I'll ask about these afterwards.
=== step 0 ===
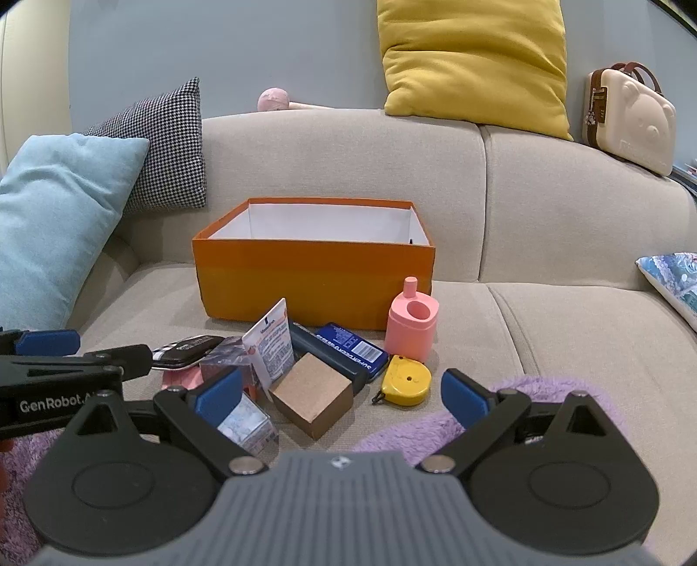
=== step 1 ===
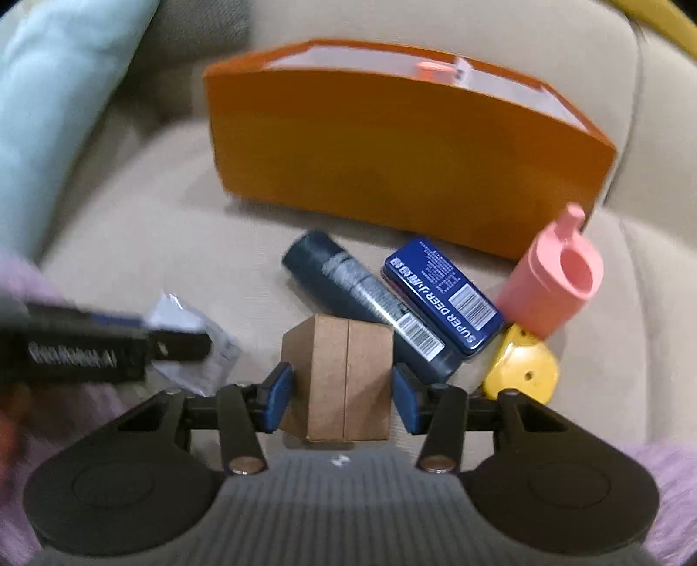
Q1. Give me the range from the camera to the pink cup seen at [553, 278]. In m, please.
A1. 0.160 meters

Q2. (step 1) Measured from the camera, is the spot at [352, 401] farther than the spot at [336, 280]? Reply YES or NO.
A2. NO

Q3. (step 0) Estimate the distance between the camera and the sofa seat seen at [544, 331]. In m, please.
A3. 0.408 meters

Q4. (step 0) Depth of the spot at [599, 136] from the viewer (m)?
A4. 0.468 meters

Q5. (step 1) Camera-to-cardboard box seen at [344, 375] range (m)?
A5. 0.118 meters

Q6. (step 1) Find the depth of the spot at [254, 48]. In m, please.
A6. 0.344 meters

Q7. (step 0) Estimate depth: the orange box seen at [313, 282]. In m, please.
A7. 0.385 meters

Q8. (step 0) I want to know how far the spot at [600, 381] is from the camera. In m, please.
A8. 0.309 meters

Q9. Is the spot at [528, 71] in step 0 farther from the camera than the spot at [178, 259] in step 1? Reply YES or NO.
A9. YES

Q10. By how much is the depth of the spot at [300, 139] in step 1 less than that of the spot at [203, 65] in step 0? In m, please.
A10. 0.350 meters

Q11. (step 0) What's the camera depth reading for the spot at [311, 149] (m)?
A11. 0.500 meters

